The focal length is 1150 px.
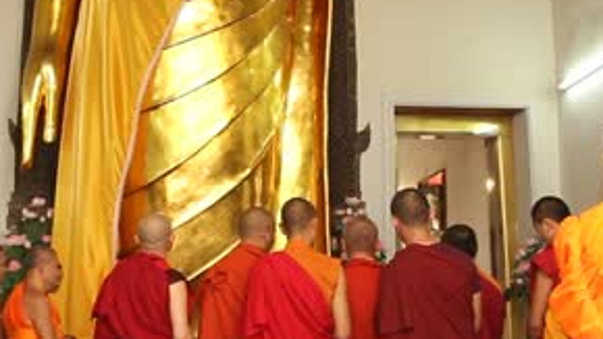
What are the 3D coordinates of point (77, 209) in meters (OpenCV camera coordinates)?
(-1.24, 0.22, 6.32)

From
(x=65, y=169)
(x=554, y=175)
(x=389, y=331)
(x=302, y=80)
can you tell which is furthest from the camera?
(x=554, y=175)

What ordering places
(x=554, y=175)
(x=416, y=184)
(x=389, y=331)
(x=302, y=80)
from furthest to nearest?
(x=416, y=184) > (x=554, y=175) > (x=302, y=80) > (x=389, y=331)

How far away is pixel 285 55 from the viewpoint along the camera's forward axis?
7.52m

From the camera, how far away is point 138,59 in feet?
22.0

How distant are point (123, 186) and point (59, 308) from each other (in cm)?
82

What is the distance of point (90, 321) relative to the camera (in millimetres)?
6147

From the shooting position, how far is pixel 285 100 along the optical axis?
7602 millimetres

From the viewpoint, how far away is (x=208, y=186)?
705cm

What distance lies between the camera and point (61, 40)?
7.57 meters

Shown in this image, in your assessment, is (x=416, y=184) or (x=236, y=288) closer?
(x=236, y=288)

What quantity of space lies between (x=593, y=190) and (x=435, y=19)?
1832mm

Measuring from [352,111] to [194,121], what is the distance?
2.10m

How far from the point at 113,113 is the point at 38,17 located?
1.38 metres

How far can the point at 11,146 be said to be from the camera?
339 inches

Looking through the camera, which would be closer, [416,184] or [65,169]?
[65,169]

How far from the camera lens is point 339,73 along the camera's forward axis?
29.4 feet

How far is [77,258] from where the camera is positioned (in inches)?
246

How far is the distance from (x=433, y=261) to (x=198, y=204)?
273 cm

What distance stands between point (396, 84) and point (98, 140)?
10.8 ft

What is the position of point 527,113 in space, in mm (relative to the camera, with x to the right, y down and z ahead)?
(1794, -445, 9296)

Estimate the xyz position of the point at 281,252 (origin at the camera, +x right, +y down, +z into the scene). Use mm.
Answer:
(-83, 346, 4781)

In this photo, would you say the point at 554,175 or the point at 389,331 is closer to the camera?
the point at 389,331
